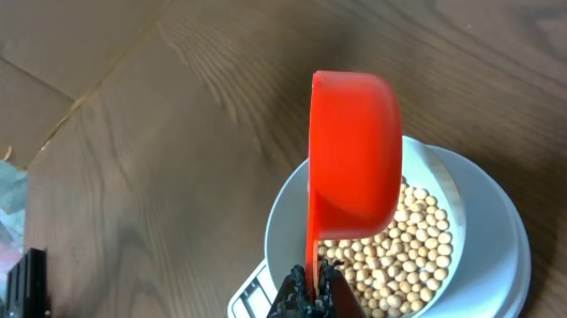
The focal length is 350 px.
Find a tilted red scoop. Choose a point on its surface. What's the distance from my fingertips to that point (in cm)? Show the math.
Where the fingertips would meet: pixel (303, 304), depth ≈ 9.5 cm
Tilted red scoop: pixel (356, 147), depth ≈ 10.2 cm
Ahead = object depth - fingertip depth = 10.2 - 9.5 = 0.7 cm
Right of the fingertips ≈ 1.5 cm
Down from the fingertips ≈ -4.4 cm
Straight-line distance = sqrt(ahead^2 + right^2 + down^2) = sqrt(0.7^2 + 1.5^2 + (-4.4)^2) = 4.7 cm
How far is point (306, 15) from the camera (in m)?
0.470
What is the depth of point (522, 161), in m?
0.244
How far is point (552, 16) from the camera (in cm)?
28.0
